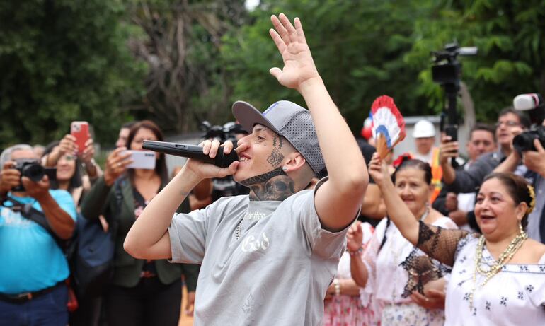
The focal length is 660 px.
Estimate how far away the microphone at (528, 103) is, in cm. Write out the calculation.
Edge pixels: (512, 104), (540, 101)
Physical size across the view ≈ 18.1 cm
Size in pixels = sqrt((540 - 512)^2 + (104 - 101)^2) = 28 px
Distance = focal length * physical size / size in pixels = 660 * 18.1 / 28 = 426.6 cm
